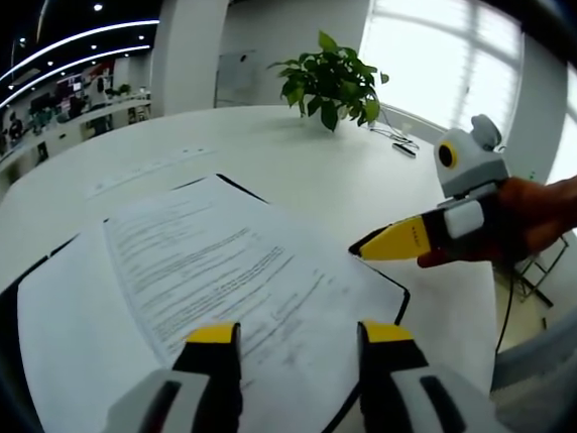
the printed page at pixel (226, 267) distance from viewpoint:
17.3 cm
